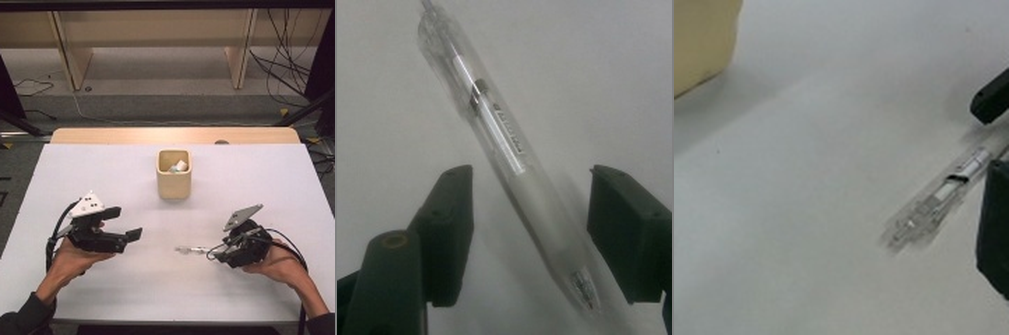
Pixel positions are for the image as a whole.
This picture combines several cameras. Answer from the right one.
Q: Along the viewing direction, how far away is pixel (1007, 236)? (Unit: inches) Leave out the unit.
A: 4
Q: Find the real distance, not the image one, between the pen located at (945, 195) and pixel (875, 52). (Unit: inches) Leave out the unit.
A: 5
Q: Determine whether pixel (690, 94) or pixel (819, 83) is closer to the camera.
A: pixel (690, 94)
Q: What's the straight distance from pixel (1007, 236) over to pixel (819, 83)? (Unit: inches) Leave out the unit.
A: 9
